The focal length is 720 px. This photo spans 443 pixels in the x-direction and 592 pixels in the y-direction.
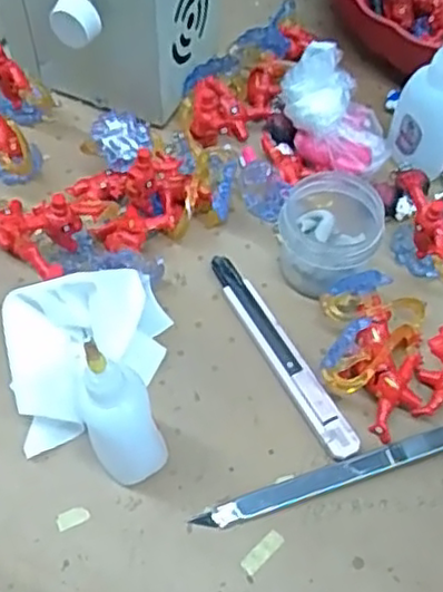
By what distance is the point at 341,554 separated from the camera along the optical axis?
12.57 inches

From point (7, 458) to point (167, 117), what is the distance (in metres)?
0.24

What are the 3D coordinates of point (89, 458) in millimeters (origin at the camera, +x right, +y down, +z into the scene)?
(-63, 77, 341)

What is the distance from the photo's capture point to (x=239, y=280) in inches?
15.75

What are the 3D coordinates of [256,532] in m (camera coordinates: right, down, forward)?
(0.016, 0.108, 0.323)

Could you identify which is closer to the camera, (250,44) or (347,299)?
(347,299)

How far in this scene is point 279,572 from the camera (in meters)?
0.31

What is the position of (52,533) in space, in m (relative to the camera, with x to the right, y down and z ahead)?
(-0.077, 0.108, 0.323)

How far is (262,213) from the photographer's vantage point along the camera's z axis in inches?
16.93

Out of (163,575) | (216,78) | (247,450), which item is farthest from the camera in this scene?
(216,78)

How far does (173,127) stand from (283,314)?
0.527 ft

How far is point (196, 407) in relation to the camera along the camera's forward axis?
0.36 m

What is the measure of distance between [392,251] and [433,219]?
0.04 metres

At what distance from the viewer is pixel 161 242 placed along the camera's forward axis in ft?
1.37

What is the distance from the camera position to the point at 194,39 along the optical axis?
0.46 metres

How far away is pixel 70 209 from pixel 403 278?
188 millimetres

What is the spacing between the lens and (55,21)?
0.41 meters

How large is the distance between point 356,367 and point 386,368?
0.58 inches

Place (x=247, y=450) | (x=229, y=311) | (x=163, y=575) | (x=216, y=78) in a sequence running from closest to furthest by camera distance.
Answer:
(x=163, y=575) → (x=247, y=450) → (x=229, y=311) → (x=216, y=78)

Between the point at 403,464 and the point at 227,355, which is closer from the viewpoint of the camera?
the point at 403,464

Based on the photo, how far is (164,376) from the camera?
37.0 centimetres

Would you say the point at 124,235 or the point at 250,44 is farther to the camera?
the point at 250,44

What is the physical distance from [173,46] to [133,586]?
0.995ft
